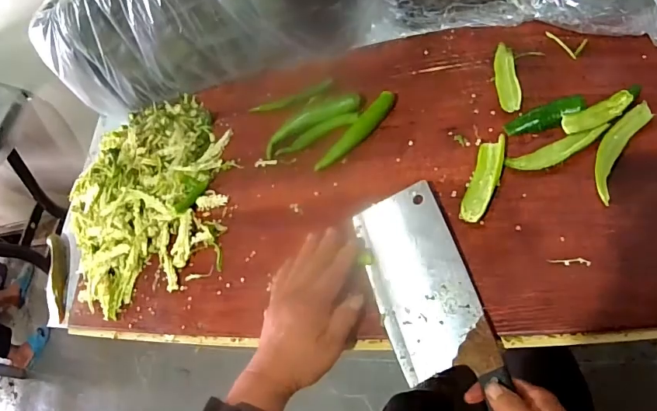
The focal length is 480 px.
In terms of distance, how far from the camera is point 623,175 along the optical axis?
0.390 meters

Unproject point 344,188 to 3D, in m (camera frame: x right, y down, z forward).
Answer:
(0.017, -0.019, 0.517)

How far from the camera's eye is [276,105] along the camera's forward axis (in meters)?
0.624

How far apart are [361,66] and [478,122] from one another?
187mm

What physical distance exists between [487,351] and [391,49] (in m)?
0.409

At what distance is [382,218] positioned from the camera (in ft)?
1.546

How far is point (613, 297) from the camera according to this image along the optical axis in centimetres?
34.7

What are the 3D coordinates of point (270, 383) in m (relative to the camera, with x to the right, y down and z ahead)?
(-0.049, 0.150, 0.383)

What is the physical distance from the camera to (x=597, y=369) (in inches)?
36.98

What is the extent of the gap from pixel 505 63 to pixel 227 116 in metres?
0.391

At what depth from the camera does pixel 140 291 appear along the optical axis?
1.883 ft

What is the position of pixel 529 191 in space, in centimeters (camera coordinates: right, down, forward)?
(19.1, -1.6, 42.8)

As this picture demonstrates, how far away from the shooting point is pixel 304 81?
2.063 feet

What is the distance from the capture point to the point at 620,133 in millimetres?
405

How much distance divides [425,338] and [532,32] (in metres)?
0.387

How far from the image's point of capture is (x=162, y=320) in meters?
0.539
